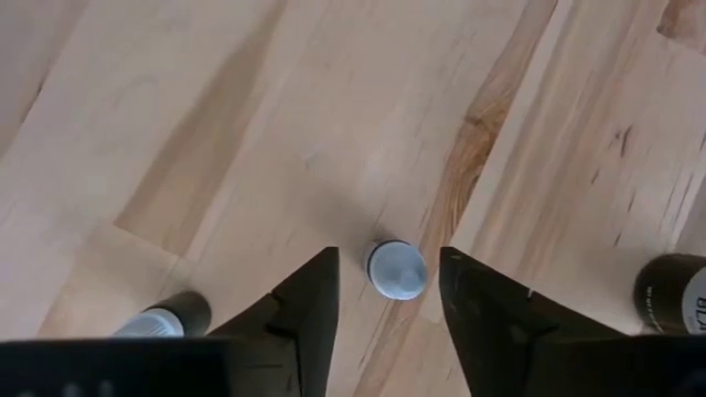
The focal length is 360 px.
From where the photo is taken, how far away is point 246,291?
0.141m

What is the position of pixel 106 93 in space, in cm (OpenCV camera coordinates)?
(-10.2, -4.3, 14.3)

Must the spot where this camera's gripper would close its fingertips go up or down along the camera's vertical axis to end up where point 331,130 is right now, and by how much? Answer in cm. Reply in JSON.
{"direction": "up", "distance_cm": 4.7}

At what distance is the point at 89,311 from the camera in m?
0.139

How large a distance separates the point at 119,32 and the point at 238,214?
0.089 metres

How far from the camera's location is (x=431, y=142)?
14.7 centimetres

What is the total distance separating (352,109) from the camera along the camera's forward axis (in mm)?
146

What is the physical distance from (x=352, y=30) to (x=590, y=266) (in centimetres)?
13.9

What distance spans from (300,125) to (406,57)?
52 millimetres

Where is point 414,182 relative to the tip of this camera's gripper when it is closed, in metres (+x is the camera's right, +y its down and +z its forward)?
(0.012, -0.025, 0.037)

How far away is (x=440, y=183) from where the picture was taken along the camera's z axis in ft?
0.480

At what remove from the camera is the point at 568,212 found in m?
0.148

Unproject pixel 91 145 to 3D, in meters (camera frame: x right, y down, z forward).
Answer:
(-0.107, -0.022, 0.142)

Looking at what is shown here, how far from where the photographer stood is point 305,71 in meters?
0.146

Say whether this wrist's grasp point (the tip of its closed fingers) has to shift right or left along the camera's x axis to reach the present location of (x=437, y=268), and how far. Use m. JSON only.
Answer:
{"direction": "right", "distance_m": 0.021}

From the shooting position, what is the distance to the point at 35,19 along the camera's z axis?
0.143 metres

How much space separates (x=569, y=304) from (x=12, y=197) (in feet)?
0.747

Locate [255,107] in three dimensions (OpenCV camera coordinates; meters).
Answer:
(-0.042, -0.037, 0.145)

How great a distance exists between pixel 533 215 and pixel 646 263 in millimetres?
52

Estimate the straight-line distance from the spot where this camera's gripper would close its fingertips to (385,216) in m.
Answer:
0.037

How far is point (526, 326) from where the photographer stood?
6.1 cm

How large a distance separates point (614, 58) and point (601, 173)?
50 mm
